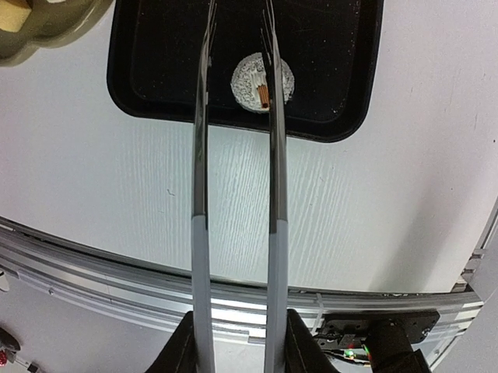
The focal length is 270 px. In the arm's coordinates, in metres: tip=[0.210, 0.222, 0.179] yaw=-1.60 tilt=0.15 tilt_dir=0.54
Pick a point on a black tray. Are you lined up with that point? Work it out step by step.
Black tray: pixel (329, 38)
Where the gripper would land: (256, 178)
Offset right in the picture ~ 0.070 m
Offset up in the picture ~ 0.138 m
Picture right, in the arm's axes = (cos(yaw), sin(yaw)) = (cos(-1.60), sin(-1.60)) = (-0.029, -1.000)
Picture up, in the arm's axes = (-sin(yaw), cos(yaw)) = (1.000, -0.029)
Move = offset right * picture right + offset up * picture up = 0.070 * (-0.029, -1.000) + 0.138 * (1.000, -0.029) = (0.136, -0.074) m
Goal = tip + move = (0.210, 0.222) + (0.136, -0.074) = (0.346, 0.148) m
Length of the move = sqrt(0.136**2 + (-0.074)**2) = 0.155 m
Lined up (within 0.02 m)? 0.155 >= 0.02, so no
